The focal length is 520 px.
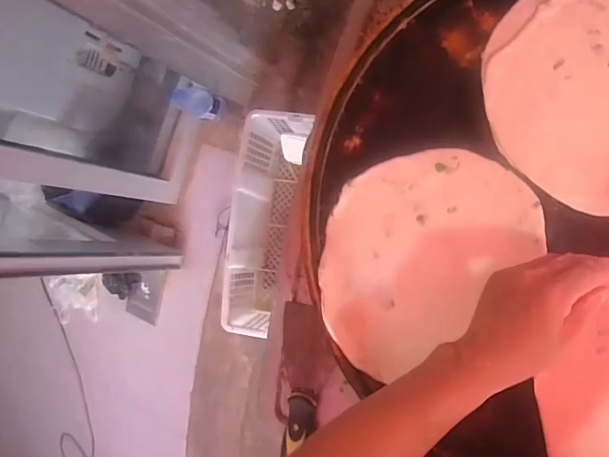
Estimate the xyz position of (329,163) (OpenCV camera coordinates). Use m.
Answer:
(0.023, -0.062, 0.502)

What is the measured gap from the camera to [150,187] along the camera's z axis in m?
1.432

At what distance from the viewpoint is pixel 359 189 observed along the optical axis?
1.611 feet

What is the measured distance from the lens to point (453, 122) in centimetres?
46.4

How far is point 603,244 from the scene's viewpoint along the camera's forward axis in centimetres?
41.6

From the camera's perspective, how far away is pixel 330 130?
50.2 centimetres

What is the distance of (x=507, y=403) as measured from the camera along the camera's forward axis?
1.416ft

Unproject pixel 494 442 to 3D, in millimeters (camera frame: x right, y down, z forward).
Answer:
(166, 202, 432)

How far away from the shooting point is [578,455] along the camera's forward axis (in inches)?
15.92

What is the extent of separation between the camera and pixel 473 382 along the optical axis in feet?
1.087

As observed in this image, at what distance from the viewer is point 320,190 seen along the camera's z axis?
0.505 metres

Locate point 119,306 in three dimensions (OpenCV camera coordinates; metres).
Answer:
(-0.566, 0.207, 1.453)
